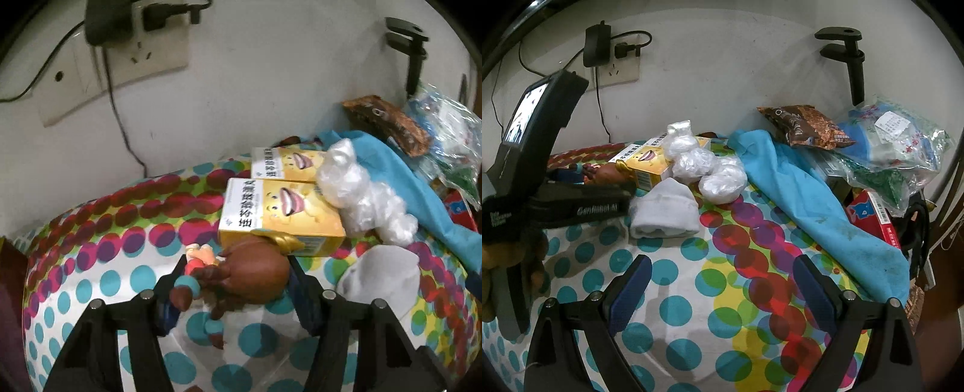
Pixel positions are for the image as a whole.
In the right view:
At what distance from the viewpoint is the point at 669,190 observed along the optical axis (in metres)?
0.146

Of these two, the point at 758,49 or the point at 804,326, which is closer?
the point at 804,326

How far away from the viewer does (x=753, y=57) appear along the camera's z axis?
0.751ft

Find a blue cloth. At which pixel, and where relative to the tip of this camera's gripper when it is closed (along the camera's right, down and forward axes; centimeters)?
(807, 193), offset (9.1, -4.9, 5.8)

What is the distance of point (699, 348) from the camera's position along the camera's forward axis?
0.098 metres

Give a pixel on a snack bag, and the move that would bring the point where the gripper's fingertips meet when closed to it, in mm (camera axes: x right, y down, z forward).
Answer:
[804, 126], offset (114, -145, 95)

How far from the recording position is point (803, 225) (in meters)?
0.158

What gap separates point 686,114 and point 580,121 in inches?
8.49

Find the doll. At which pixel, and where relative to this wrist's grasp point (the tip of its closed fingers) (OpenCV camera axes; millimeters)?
(609,175), offset (-122, -69, 42)

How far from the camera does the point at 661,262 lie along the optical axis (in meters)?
0.146

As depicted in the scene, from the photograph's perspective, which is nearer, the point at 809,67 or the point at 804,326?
the point at 804,326

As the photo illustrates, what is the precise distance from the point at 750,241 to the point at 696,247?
0.050 m

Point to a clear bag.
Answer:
(898, 141)

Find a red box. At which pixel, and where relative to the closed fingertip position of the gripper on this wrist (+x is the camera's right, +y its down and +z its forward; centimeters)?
(873,217), offset (16.3, -2.3, 2.2)

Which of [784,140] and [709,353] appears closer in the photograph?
[709,353]

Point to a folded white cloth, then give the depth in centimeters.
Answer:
(666, 211), 13.9 centimeters

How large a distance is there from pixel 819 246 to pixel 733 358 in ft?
0.420

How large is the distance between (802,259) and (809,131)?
7.65 inches

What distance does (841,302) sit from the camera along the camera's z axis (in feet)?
0.200

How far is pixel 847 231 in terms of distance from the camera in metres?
0.139

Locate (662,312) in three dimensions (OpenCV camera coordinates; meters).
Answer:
(-0.044, 0.079, 0.115)

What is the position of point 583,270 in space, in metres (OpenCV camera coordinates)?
(-0.127, 0.060, 0.127)

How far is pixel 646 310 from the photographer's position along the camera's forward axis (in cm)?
11.4
